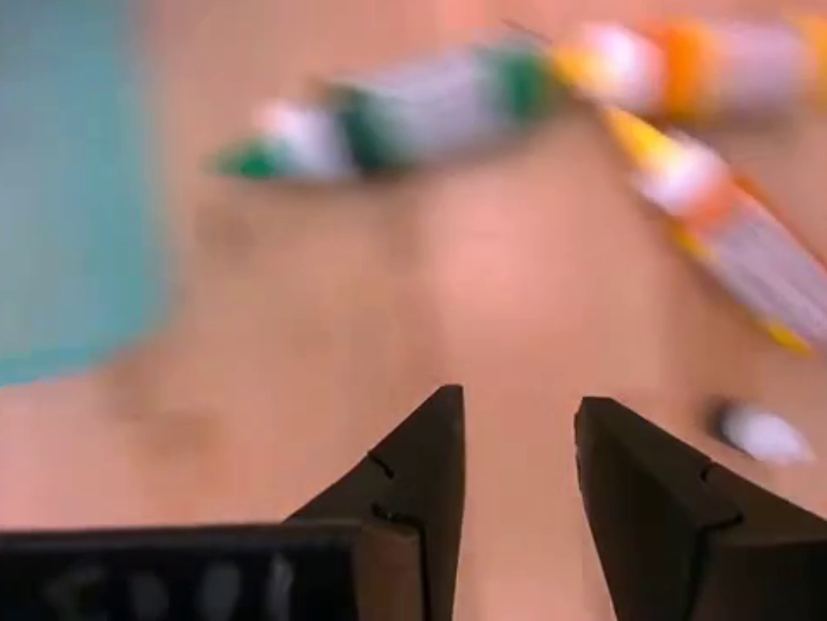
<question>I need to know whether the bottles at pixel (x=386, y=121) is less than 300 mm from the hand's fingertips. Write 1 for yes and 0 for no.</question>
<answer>1</answer>
